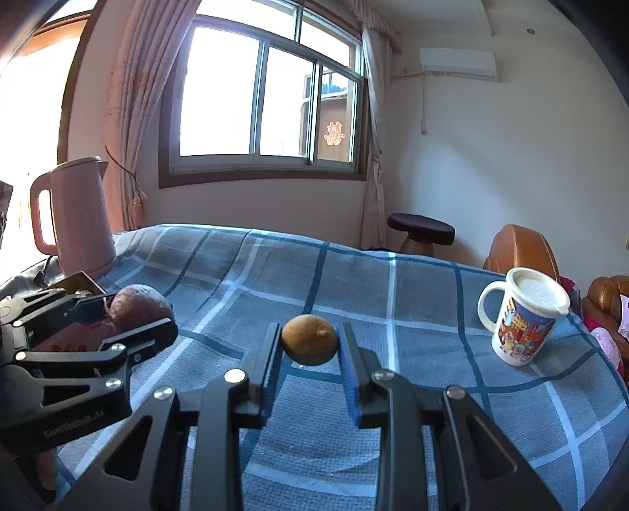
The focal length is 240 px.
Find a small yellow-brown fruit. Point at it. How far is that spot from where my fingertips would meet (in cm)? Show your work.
Where the fingertips would meet: pixel (309, 335), depth ≈ 12.9 cm
Small yellow-brown fruit: pixel (309, 339), depth ≈ 10.4 cm
Forward = object depth − fingertip depth = 10.4 − 12.9 = -2.5 cm
Right of the fingertips ≈ 0.0 cm
Down from the fingertips ≈ -0.5 cm
Distance = √(forward² + right² + down²) = √((-2.5)² + 0.0² + (-0.5)²) = 2.5 cm
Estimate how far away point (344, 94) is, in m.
1.805
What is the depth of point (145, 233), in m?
0.416
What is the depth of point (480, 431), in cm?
4.4
